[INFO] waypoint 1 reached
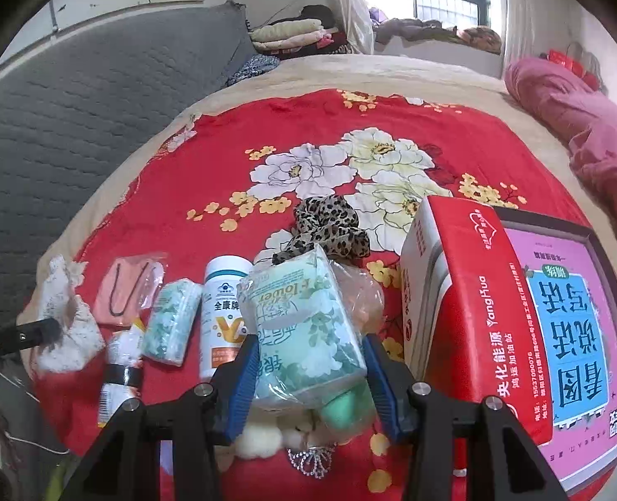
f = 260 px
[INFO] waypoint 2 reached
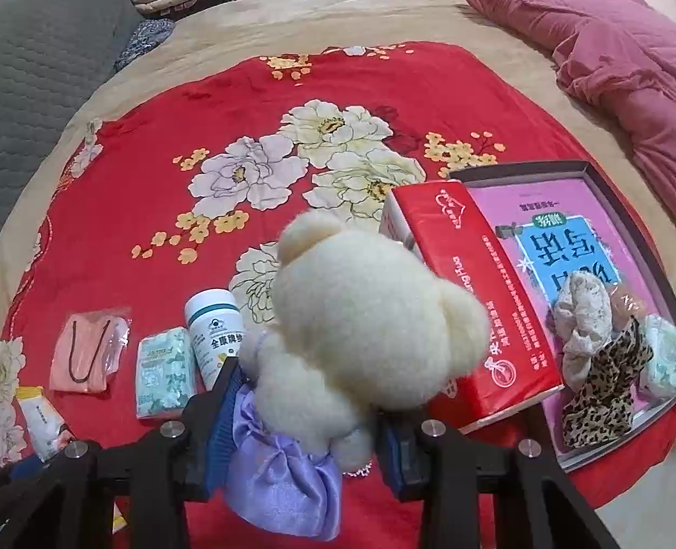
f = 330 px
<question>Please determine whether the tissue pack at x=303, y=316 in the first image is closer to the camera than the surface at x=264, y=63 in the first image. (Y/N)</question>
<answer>Y.</answer>
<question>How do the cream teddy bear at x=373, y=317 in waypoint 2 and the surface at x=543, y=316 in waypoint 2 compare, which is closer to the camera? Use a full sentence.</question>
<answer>Of the cream teddy bear at x=373, y=317 in waypoint 2 and the surface at x=543, y=316 in waypoint 2, the lower depth value goes to the cream teddy bear at x=373, y=317 in waypoint 2.</answer>
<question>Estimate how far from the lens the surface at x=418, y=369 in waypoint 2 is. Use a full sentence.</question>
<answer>By my estimate, the surface at x=418, y=369 in waypoint 2 is 75 millimeters from the camera.</answer>
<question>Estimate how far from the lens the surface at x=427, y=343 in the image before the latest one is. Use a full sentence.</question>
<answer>The surface at x=427, y=343 in the image before the latest one sits 130 millimeters from the camera.</answer>
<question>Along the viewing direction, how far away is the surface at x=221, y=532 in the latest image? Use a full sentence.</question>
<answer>The distance from the camera to the surface at x=221, y=532 in the latest image comes out to 174 millimeters.</answer>
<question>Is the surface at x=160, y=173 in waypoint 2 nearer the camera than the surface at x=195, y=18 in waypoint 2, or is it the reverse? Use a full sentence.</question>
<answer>Looking at the surface at x=160, y=173 in waypoint 2 and the surface at x=195, y=18 in waypoint 2, the camera sits closer to the surface at x=160, y=173 in waypoint 2.</answer>
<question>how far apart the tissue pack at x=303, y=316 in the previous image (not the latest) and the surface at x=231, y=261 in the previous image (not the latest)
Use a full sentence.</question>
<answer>Measured in 3D, the distance from the tissue pack at x=303, y=316 in the previous image (not the latest) to the surface at x=231, y=261 in the previous image (not the latest) is 129 millimeters.</answer>
